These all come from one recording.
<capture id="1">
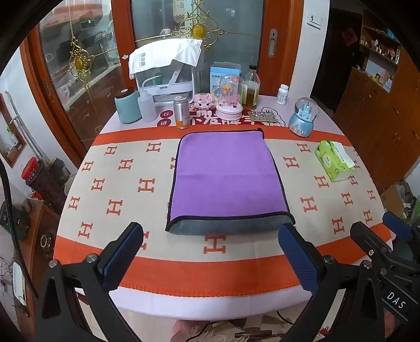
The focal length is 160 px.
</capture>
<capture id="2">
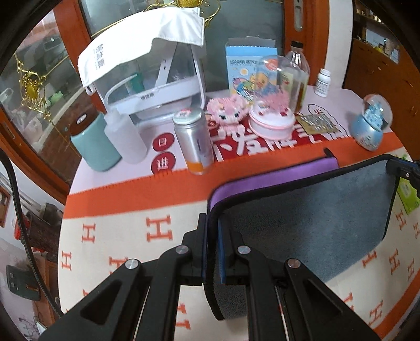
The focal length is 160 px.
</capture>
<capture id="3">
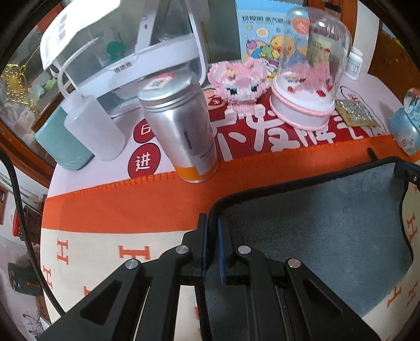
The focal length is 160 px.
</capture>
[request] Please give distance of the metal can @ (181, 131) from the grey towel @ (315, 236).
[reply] ~0.163 m
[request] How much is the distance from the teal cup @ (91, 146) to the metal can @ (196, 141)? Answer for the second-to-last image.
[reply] About 0.238 m, straight-line.
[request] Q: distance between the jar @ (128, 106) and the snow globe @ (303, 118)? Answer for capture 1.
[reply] Around 0.672 m.
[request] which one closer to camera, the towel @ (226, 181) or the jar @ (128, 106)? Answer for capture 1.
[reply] The towel, it seems.
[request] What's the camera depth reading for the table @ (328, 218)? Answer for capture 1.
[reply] 0.348 m or so.
